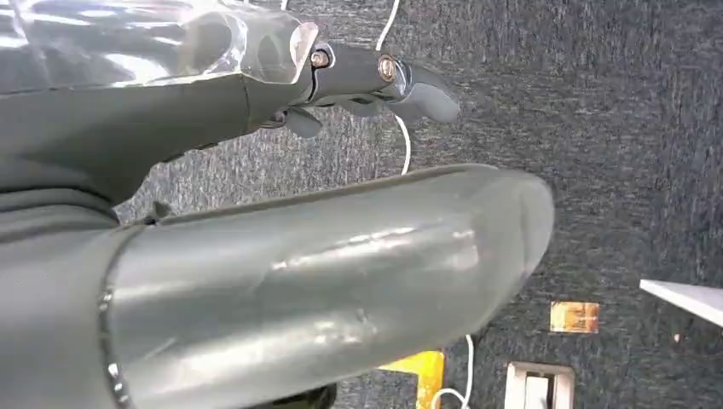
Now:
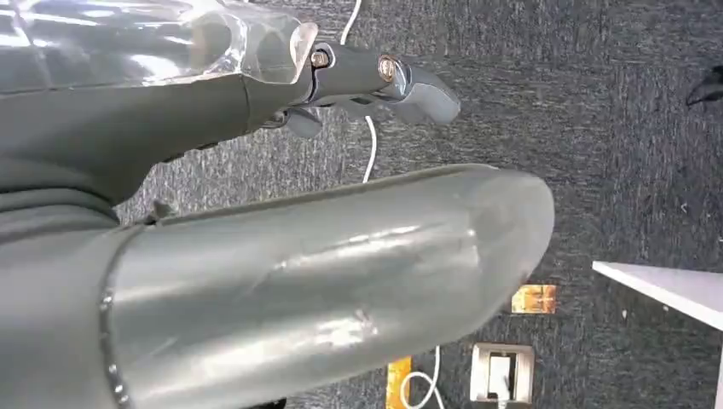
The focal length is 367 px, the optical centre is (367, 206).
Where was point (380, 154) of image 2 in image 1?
[414, 163]
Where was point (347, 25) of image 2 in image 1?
[383, 32]
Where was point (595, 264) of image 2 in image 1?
[643, 283]
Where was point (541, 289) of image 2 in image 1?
[583, 307]
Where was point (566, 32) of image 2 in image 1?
[613, 37]
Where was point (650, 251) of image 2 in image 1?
[706, 271]
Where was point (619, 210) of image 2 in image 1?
[671, 226]
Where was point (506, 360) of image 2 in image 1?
[544, 382]
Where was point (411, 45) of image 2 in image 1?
[448, 52]
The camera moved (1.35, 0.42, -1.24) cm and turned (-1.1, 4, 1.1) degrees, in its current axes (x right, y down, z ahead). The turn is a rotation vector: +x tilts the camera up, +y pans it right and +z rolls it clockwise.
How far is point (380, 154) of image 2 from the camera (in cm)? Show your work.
In image 1: (414, 163)
Lens distortion: small
Corrected for the turn = (414, 163) rotated by (1.1, -4, -1.1) degrees = (387, 155)
Shift in x = 387 − 380 = 7 px, too small to triangulate
Estimated depth ≈ 70.7 cm
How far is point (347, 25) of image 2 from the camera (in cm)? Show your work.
In image 1: (383, 32)
Lens distortion: small
Corrected for the turn = (383, 32) rotated by (1.1, -4, -1.1) degrees = (354, 23)
Shift in x = 354 − 347 = 7 px, too small to triangulate
Estimated depth ≈ 70.4 cm
